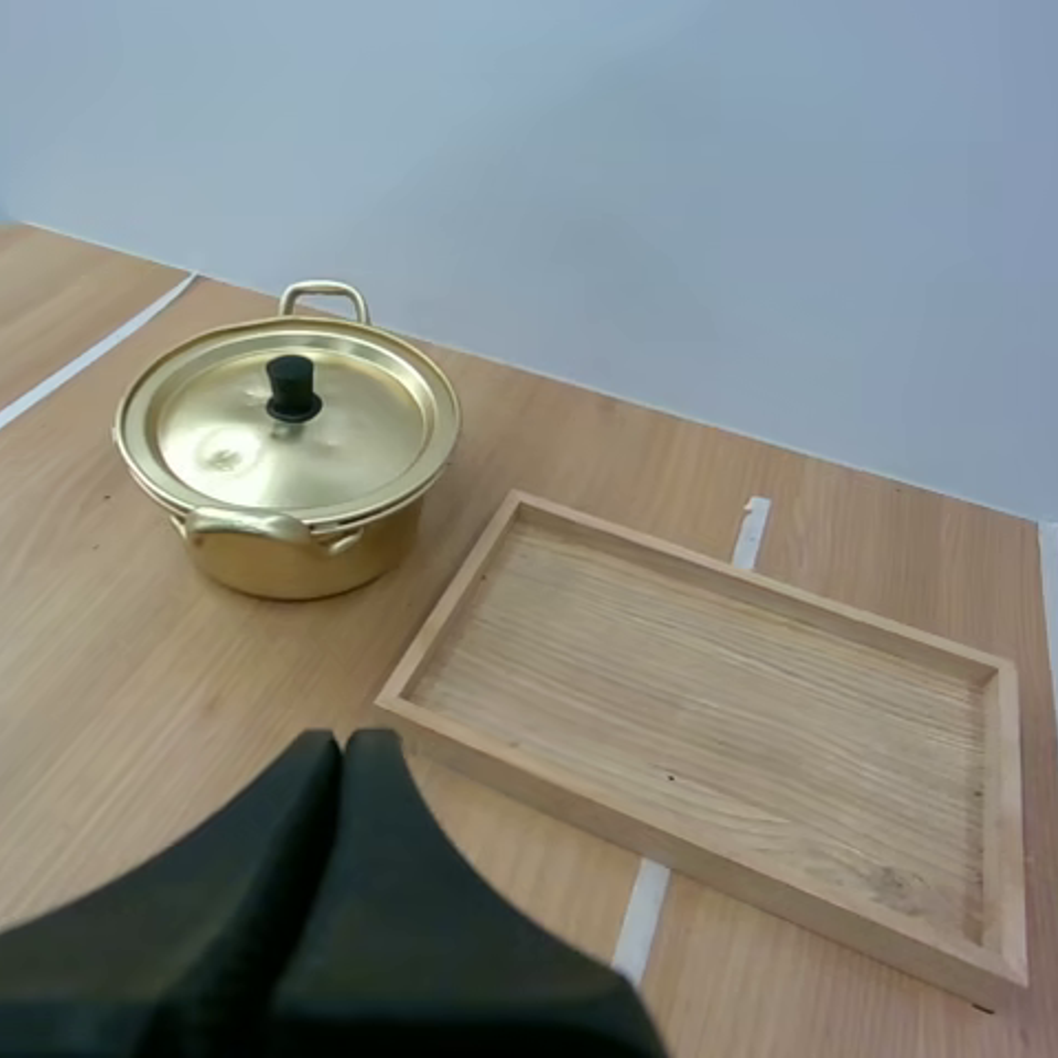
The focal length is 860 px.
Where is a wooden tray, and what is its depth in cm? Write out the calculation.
Location: (814, 754)
Endpoints: (445, 592), (1020, 844)
Size in the image = √((1020 - 445)² + (844 - 592)²) = 628 px
True size ≈ 26.0 cm
Depth = focal length × true size / size in the image = 860 × 26.0 / 628 = 35.6 cm
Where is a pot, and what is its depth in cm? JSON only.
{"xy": [289, 435], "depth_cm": 41.3}
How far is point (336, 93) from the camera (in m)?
0.526
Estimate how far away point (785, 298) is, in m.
0.491
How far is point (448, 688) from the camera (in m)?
0.394
